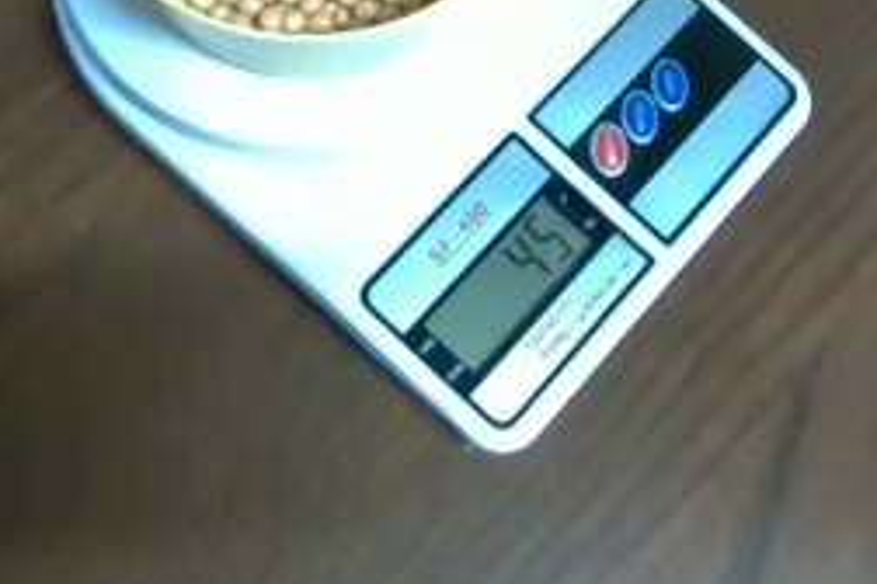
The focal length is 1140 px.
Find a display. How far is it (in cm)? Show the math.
Position in the image: (527, 265)
Edges: (447, 350), (565, 222)
Apparent size = sqrt((565 - 447)**2 + (350 - 222)**2) = 174 px
True size ~ 5.0 cm
Depth = focal length * true size / apparent size = 1140 * 5.0 / 174 = 32.8 cm
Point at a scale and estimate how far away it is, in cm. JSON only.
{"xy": [488, 185], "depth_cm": 32.0}
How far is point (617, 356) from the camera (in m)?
0.326
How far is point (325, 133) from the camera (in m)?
0.309
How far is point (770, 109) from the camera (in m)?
0.337
